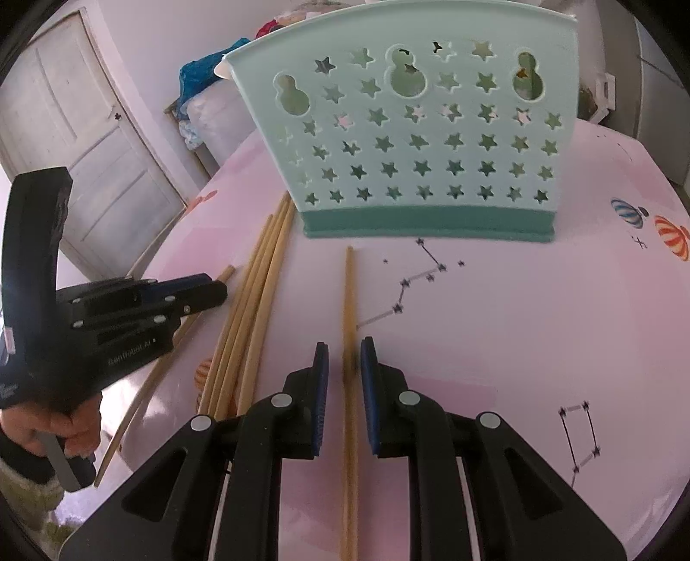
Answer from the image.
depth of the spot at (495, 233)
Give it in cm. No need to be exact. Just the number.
14

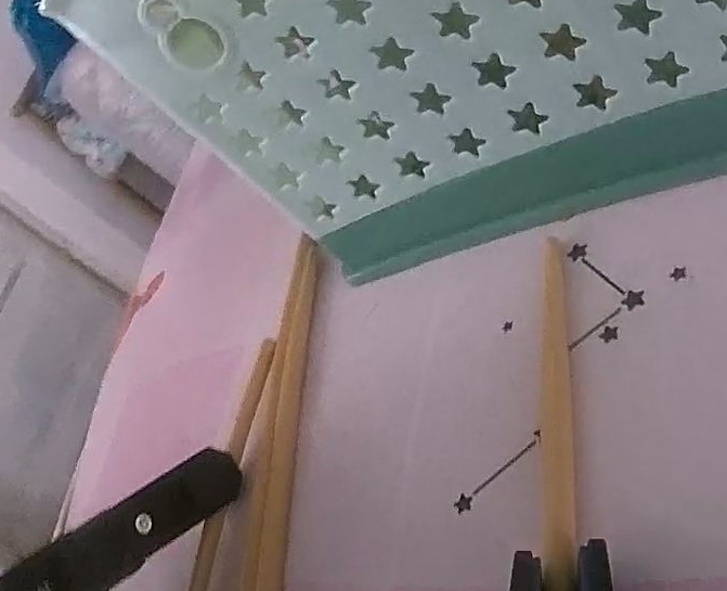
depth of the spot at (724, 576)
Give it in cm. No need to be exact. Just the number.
10

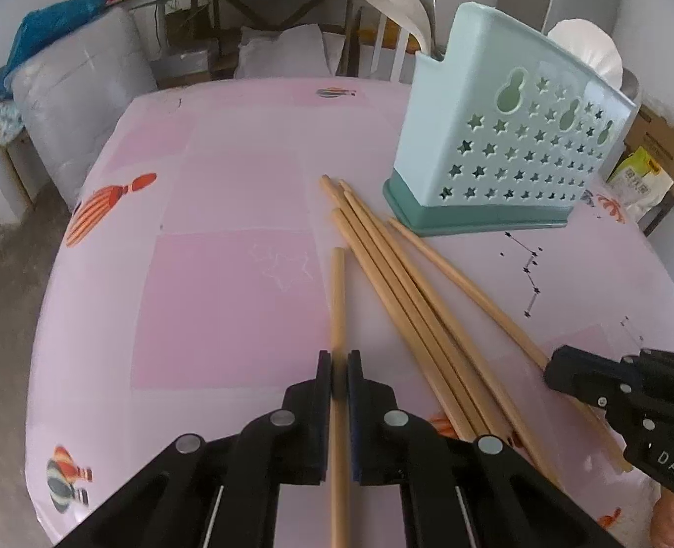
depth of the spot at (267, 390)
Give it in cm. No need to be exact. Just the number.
12

